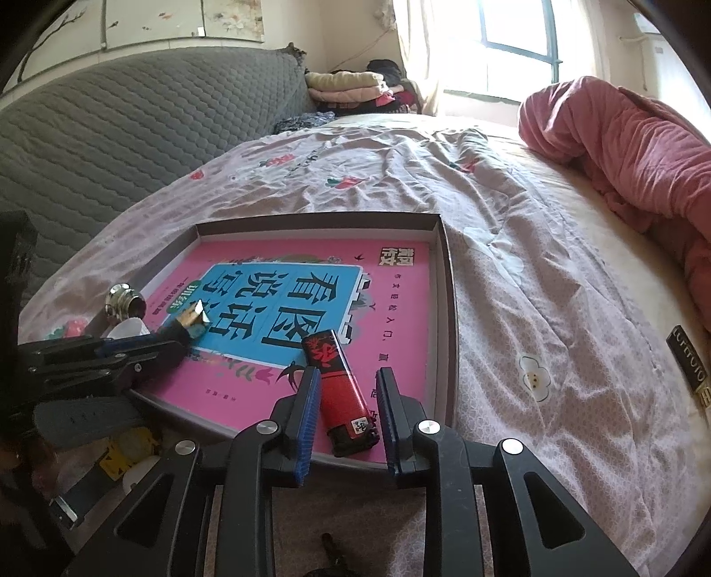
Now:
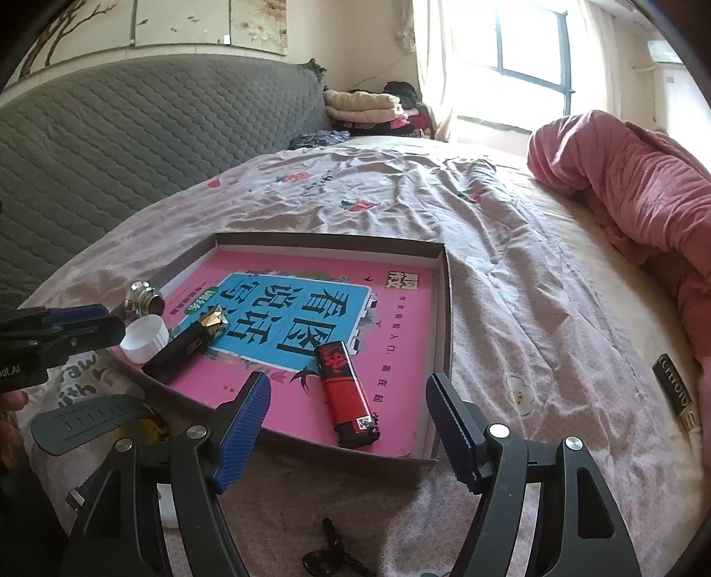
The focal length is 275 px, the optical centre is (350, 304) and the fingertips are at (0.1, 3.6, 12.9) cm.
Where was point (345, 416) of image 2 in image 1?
[338, 418]
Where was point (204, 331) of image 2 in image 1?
[183, 330]
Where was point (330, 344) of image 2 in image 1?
[319, 334]
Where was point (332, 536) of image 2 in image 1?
[333, 552]
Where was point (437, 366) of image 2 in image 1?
[440, 351]
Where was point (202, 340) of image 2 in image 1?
[181, 340]
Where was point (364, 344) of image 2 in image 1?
[357, 330]
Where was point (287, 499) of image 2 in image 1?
[281, 512]
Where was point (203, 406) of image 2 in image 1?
[186, 414]
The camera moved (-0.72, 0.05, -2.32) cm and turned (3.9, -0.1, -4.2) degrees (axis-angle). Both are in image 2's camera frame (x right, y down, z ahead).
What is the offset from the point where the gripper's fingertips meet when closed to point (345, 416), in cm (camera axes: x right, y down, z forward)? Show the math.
In image 1: (338, 418)
Lens distortion: small
With the camera's turn undone = (338, 418) rotated by (-3.9, 0.1, 4.2) degrees = (329, 439)
Parallax in y = 439 − 416 = 23 px
Pixels from centre = 439 − 304 = 135 px
Depth = (focal length × move down − pixels from centre × move ahead) ÷ parallax = (275 × 0.05 − 135 × (-2.32)) ÷ 23 = (13.75 − (-313.2)) ÷ 23 = 326.95 ÷ 23 = 14.2 cm
Right of the camera ≈ -0.3 cm
Down from the camera ≈ 6.1 cm
From the fingertips = (right, down, depth) − fingertips = (-0.3, 6.1, 14.2) − (0.1, 3.6, 12.9) = (-0.4, 2.5, 1.3) cm
Is that point where the fingertips would close? no
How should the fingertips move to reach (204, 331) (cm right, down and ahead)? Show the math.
In image 1: (183, 330)
Lens distortion: too large to triangulate
Depth ≈ 19.3 cm
Right of the camera ≈ -11.4 cm
Down from the camera ≈ 2.1 cm
From the fingertips = (right, down, depth) − fingertips = (-11.4, 2.1, 19.3) − (0.1, 3.6, 12.9) = (-11.5, -1.5, 6.4) cm
Is that point where the fingertips would close? no
